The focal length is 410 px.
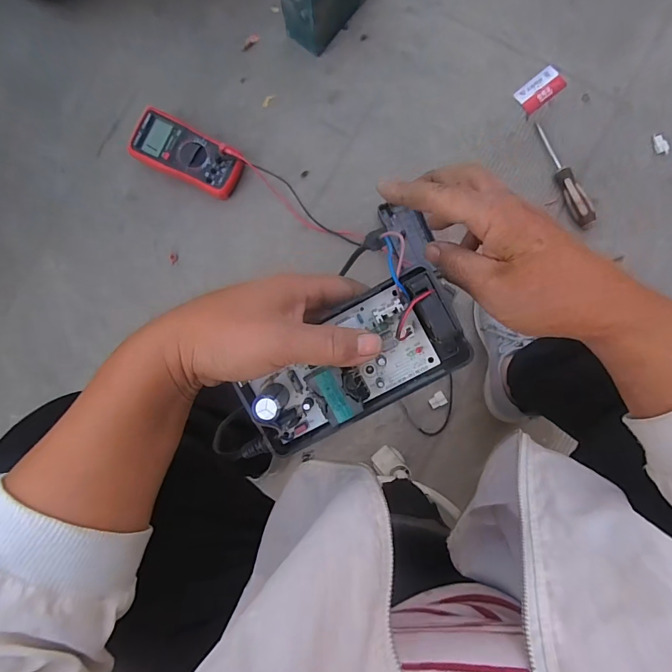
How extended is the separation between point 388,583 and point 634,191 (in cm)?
82.5

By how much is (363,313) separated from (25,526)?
0.211m

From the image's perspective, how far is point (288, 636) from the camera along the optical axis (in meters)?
0.164

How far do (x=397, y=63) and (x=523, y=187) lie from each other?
0.326 metres

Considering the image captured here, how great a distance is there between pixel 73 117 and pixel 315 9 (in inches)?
19.54

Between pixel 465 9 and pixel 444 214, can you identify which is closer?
pixel 444 214

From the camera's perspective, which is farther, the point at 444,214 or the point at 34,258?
the point at 34,258

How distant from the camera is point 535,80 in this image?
75.1 centimetres

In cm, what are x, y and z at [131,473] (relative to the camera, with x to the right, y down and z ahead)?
(-11.1, 7.5, 22.3)

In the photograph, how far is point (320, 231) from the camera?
28.92 inches

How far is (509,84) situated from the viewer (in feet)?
2.485

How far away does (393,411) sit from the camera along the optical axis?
711 mm

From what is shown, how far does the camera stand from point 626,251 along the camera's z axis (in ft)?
2.405

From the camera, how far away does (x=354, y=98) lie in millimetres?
755

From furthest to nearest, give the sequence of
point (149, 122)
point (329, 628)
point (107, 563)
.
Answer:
point (149, 122) → point (107, 563) → point (329, 628)

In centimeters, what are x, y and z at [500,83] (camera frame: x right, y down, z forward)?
(30.4, -46.7, 75.9)

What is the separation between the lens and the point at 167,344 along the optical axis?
0.713 feet

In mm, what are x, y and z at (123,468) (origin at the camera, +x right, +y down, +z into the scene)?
(-113, 70, 218)

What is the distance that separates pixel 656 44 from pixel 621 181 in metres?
0.277

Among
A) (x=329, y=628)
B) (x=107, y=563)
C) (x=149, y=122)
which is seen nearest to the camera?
(x=329, y=628)

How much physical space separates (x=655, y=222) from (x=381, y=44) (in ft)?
1.951

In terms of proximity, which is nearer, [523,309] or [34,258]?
[523,309]

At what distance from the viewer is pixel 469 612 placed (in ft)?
0.997
